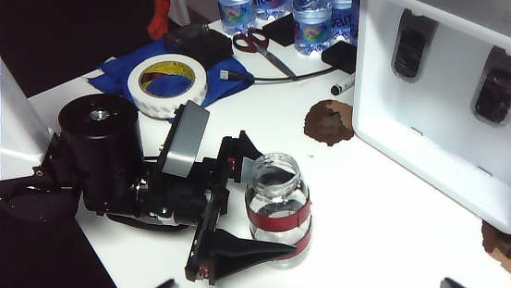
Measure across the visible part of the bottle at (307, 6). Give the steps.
Physical size ≈ 6.4 cm
Edge pixels: (293, 6), (331, 6)
Apparent size = 331 - 293 = 38 px
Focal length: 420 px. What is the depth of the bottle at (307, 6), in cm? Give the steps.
Depth = focal length · physical size / apparent size = 420 · 6.4 / 38 = 70.7 cm
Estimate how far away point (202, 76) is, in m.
0.65
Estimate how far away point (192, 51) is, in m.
0.68
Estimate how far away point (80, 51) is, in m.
2.36
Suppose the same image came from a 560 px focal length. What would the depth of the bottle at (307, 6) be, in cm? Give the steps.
Depth = focal length · physical size / apparent size = 560 · 6.4 / 38 = 94.3 cm
